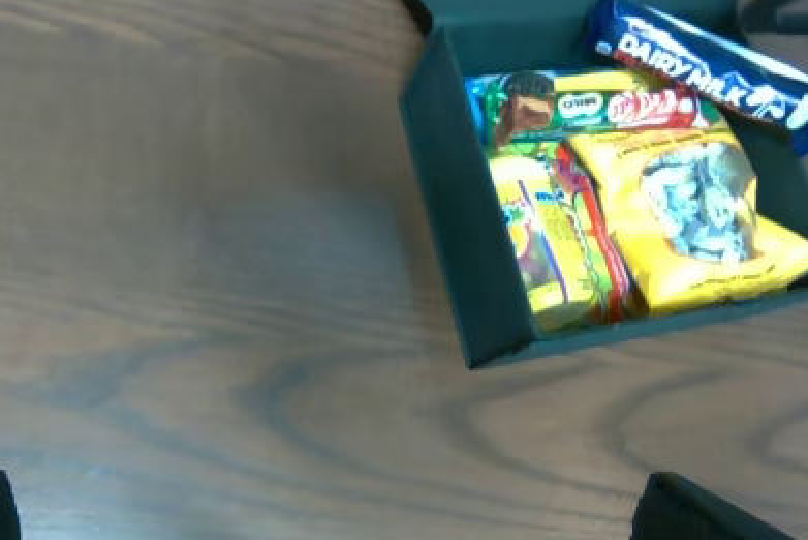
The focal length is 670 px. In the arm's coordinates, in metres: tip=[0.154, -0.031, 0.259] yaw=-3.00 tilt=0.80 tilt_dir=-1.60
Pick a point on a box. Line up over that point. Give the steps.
Box: pixel (449, 207)
Spot straight below the gripper: (226, 497)
Error right in the picture ≈ 0.118 m
Error up in the picture ≈ 0.159 m
Picture right, in the arm's axes = (cos(yaw), sin(yaw)) = (cos(-3.00), sin(-3.00)) = (-0.990, -0.141)
Picture up, in the arm's axes = (-sin(yaw), cos(yaw)) = (0.141, -0.990)
Move = error right · picture right + error up · picture up = 0.118 · (-0.990, -0.141) + 0.159 · (0.141, -0.990) = (-0.094, -0.174) m
Target = tip + move = (0.154, -0.031) + (-0.094, -0.174) = (0.060, -0.205) m
Length of the move = √((-0.094)² + (-0.174)²) = 0.198 m
Lined up to begin with (within 0.02 m)? 0.198 ≥ 0.02, so no
